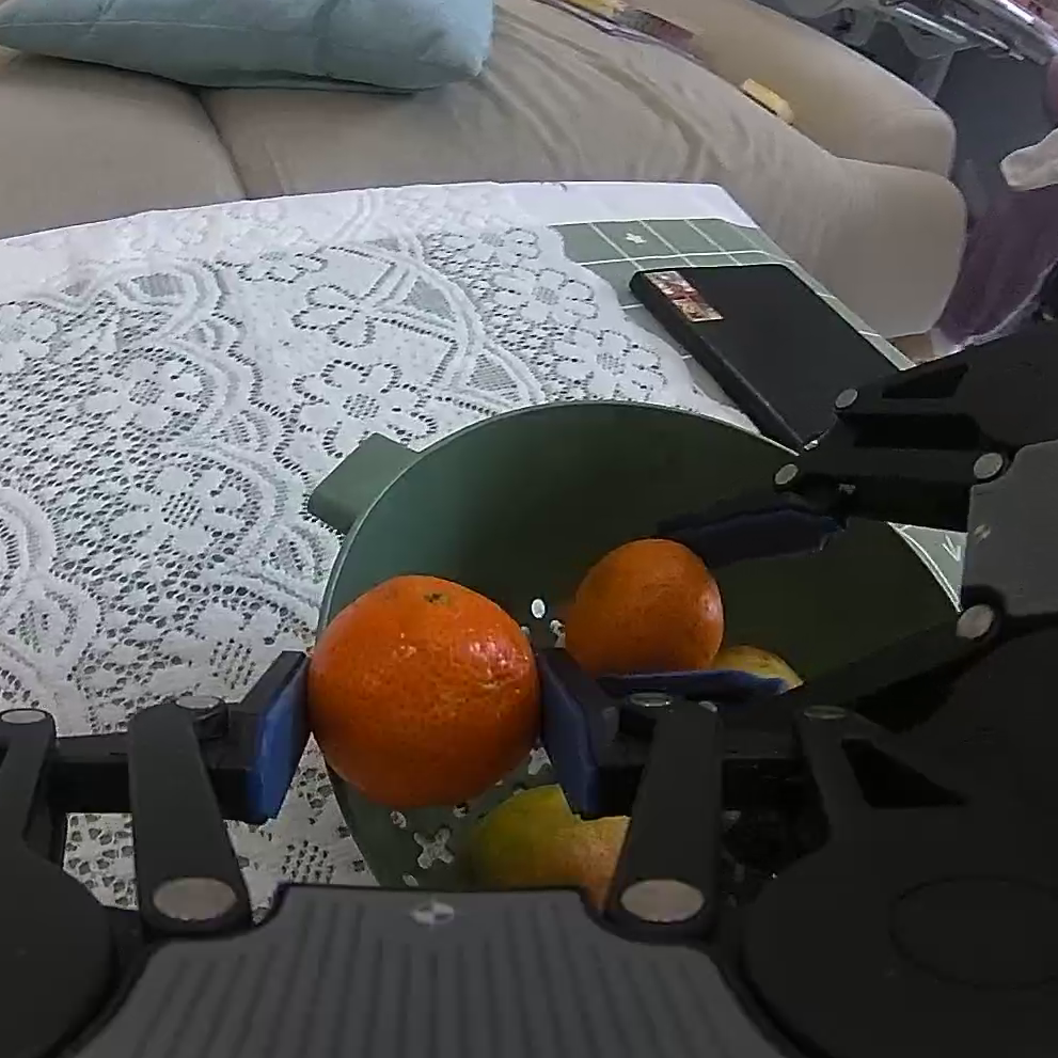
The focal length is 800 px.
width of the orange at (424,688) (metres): 0.039
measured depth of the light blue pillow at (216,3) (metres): 0.549
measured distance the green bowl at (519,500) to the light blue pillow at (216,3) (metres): 0.534
